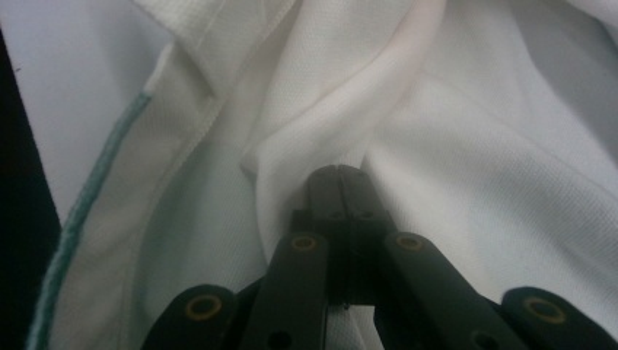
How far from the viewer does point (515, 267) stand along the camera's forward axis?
9.6cm

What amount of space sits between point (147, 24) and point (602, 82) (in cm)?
18.1

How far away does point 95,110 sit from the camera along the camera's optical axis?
12.4cm

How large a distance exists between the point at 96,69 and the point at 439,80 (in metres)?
0.131

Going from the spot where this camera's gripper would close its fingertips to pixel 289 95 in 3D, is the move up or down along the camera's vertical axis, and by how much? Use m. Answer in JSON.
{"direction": "up", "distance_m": 0.029}

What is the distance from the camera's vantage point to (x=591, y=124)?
4.67 inches

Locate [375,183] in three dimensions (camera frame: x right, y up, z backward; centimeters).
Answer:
(2.1, -0.3, -9.9)

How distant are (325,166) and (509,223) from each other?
2.37 inches

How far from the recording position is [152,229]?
0.097 metres

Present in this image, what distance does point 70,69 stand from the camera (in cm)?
12.7

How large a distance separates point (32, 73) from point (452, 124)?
0.161 meters

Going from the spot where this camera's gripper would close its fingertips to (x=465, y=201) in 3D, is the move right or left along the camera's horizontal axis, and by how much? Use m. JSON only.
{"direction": "right", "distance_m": 0.041}

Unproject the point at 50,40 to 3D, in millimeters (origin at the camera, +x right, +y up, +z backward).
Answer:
(-106, 55, -129)

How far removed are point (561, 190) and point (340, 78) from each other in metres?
0.073

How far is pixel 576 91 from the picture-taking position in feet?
0.397

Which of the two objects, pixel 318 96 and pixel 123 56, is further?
pixel 123 56

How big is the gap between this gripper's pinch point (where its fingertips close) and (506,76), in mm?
82

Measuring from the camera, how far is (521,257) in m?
0.097

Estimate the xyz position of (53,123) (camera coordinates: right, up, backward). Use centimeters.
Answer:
(-10.0, 2.0, -12.4)

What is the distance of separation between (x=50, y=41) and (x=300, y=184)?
12.4 cm

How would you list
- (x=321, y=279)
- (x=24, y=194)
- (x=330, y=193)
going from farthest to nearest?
1. (x=24, y=194)
2. (x=330, y=193)
3. (x=321, y=279)

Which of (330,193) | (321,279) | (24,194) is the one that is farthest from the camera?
(24,194)

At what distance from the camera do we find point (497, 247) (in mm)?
98

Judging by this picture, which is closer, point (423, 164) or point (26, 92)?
point (423, 164)

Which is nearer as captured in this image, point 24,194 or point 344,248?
point 344,248

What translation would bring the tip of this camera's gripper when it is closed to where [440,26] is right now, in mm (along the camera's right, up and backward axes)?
(45, 66, -15)

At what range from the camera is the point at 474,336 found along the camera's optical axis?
47 millimetres
